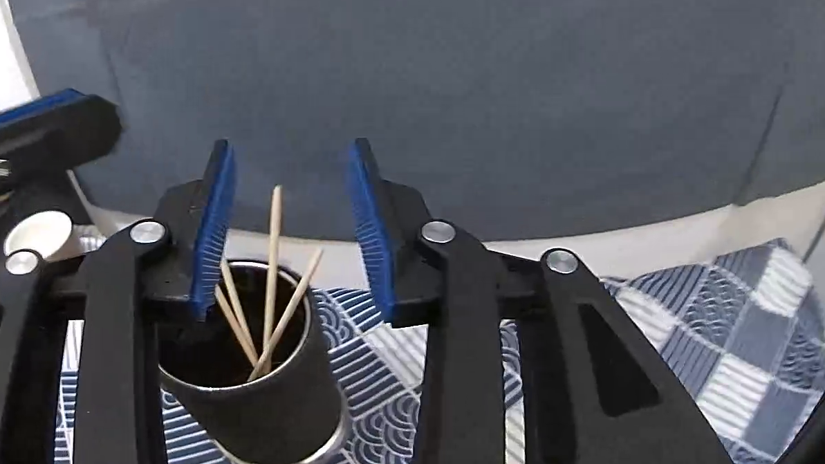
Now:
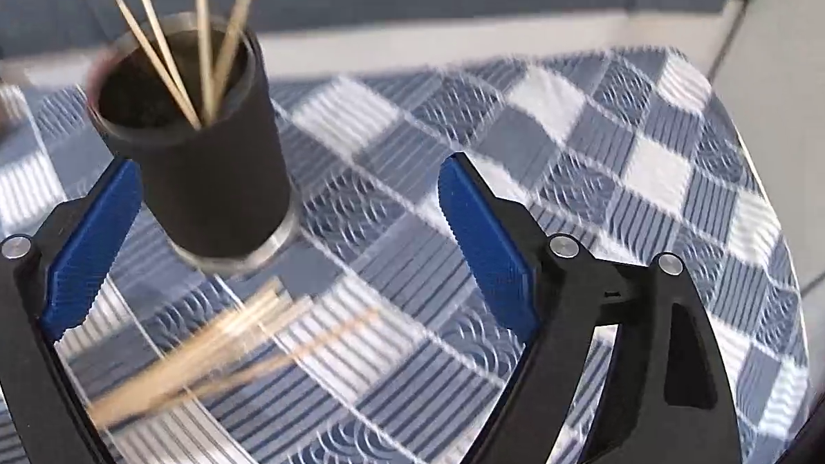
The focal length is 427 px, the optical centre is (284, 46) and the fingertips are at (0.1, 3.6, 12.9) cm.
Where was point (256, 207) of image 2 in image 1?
[303, 435]
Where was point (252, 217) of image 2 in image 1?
[298, 442]
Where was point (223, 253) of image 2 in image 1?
[269, 463]
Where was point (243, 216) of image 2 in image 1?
[289, 441]
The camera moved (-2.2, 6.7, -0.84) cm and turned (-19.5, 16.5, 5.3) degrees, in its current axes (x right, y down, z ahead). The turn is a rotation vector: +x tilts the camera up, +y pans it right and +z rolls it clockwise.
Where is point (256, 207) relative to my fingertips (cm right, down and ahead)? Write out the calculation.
Same point in image 1: (303, 435)
Lens distortion: too large to triangulate
Estimated depth ~ 26.3 cm
Right of the camera ~ -1.8 cm
Down from the camera ~ 10.4 cm
From the fingertips = (right, down, depth) - fingertips = (-1.8, 10.4, 26.3) - (0.1, 3.6, 12.9) = (-1.9, 6.8, 13.4) cm
Between the fingers? no
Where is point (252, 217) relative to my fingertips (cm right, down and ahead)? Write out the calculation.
Same point in image 1: (298, 442)
Lens distortion: too large to triangulate
Estimated depth ~ 26.5 cm
Right of the camera ~ -2.1 cm
Down from the camera ~ 11.3 cm
From the fingertips = (right, down, depth) - fingertips = (-2.1, 11.3, 26.5) - (0.1, 3.6, 12.9) = (-2.2, 7.7, 13.6) cm
Between the fingers? no
